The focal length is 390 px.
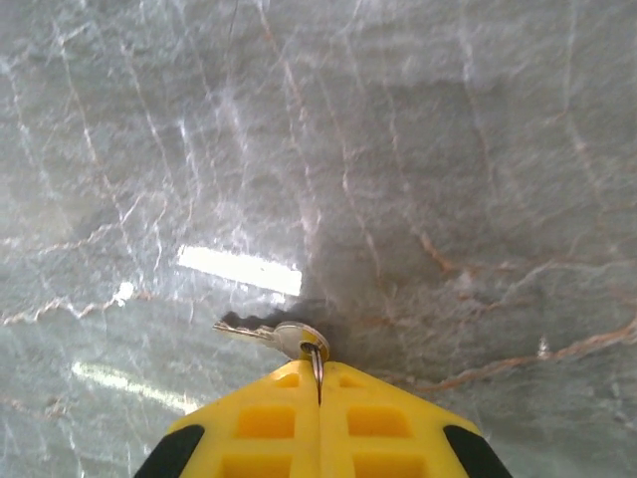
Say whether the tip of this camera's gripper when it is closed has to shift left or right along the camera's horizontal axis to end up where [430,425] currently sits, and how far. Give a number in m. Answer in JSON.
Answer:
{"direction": "right", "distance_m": 0.017}

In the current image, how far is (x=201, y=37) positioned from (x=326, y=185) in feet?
0.136

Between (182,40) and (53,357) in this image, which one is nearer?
(182,40)

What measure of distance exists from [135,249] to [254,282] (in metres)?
0.033

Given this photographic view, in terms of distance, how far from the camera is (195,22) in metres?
0.082

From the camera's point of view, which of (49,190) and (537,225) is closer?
(537,225)

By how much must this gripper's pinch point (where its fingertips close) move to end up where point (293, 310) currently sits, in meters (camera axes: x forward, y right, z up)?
(0.000, -0.007, 0.017)

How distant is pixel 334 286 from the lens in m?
0.089

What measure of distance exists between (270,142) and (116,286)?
0.060m

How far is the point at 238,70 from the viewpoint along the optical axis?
8.2 centimetres

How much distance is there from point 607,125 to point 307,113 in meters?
0.056

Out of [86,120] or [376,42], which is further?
[86,120]

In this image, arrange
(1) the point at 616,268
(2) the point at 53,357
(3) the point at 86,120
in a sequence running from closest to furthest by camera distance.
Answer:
1. (1) the point at 616,268
2. (3) the point at 86,120
3. (2) the point at 53,357

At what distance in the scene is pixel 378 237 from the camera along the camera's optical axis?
8.4cm

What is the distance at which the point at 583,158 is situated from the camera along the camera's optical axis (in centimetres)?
7.1

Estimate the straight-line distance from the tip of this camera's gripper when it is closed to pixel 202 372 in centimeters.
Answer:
3.5

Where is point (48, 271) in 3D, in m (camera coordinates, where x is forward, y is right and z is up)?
(0.110, -0.078, -0.010)

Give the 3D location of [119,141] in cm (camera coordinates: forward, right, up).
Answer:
(9.4, -4.9, 2.3)

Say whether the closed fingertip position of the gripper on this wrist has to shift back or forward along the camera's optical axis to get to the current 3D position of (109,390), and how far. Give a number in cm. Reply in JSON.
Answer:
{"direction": "forward", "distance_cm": 2.3}

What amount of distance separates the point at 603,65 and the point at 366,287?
0.060 metres

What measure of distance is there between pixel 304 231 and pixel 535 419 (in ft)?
0.217

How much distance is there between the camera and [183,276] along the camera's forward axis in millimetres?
99

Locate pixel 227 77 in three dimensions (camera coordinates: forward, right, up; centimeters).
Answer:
(8.3, -2.0, 3.4)

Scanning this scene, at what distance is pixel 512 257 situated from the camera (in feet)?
0.256

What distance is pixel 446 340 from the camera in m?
0.086

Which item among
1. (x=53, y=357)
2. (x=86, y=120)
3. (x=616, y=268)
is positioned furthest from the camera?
(x=53, y=357)

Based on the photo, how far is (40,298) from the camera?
11.4cm
